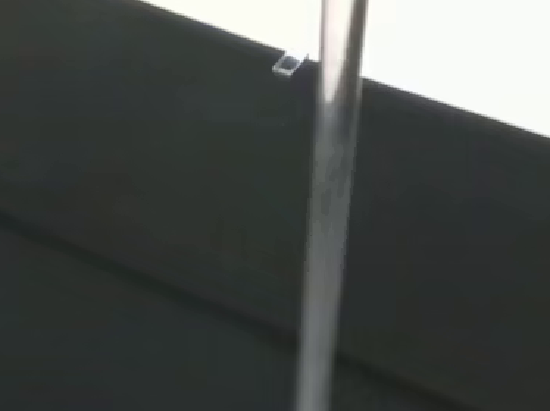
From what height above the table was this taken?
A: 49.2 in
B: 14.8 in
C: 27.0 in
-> B: 14.8 in
